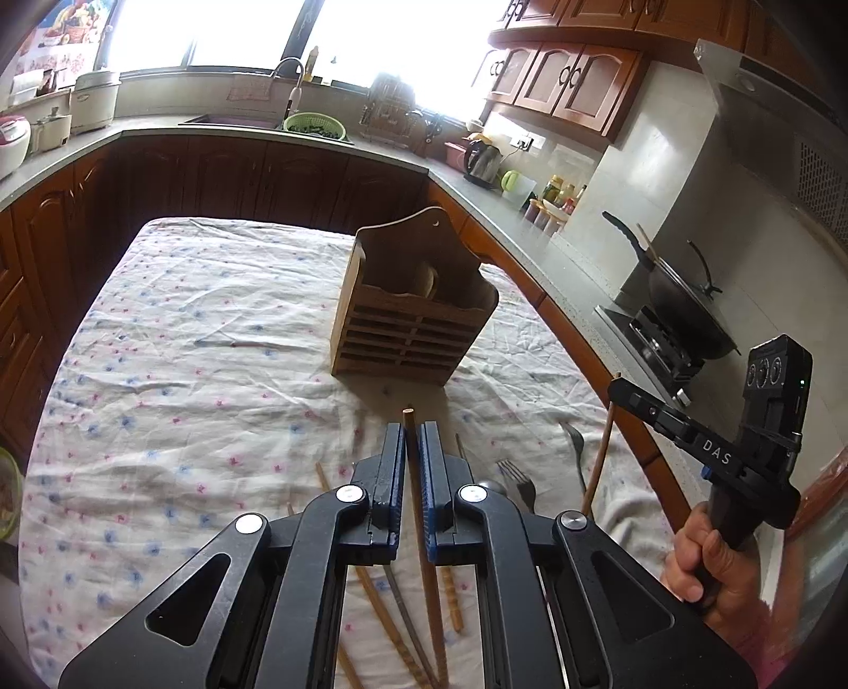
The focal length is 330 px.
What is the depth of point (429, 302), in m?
0.307
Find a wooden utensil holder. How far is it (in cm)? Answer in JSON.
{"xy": [412, 312], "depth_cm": 31.1}
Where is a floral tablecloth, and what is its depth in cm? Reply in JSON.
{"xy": [185, 343], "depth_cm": 29.7}
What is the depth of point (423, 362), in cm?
36.6
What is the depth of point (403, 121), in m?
1.438
